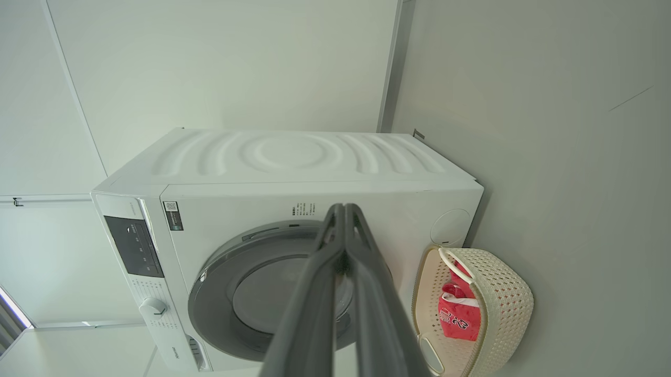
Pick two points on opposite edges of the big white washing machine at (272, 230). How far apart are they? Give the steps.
Real span ~ 73.3 cm
Edge pixels: (125, 275), (464, 172)
Span in pixels = sqrt((464 - 125)**2 + (275 - 172)**2) = 354 px
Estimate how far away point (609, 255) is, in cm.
33.8
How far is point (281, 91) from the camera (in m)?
0.863
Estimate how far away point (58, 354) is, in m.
1.067
